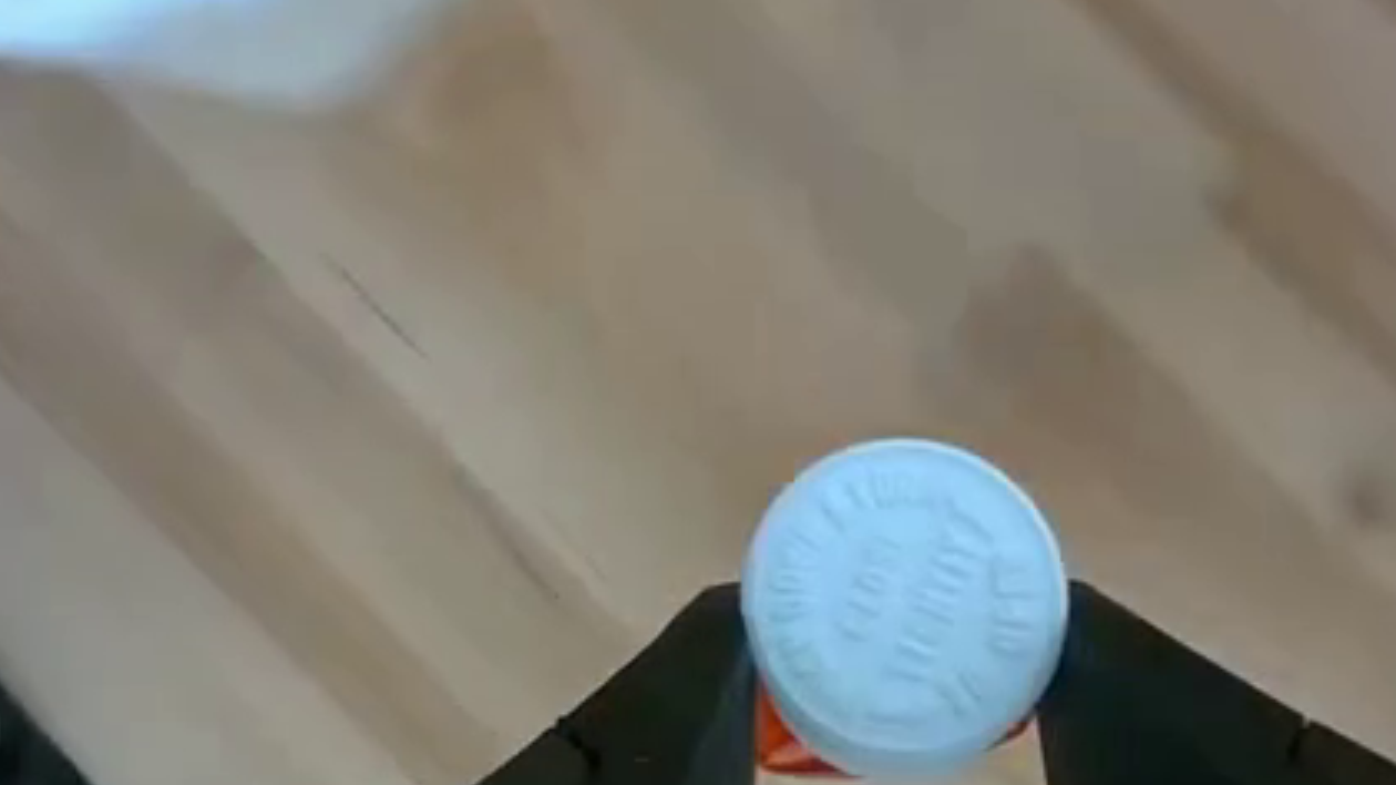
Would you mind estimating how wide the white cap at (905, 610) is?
Approximately 1.1 inches.
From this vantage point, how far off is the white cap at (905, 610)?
Depth: 3.7 inches.
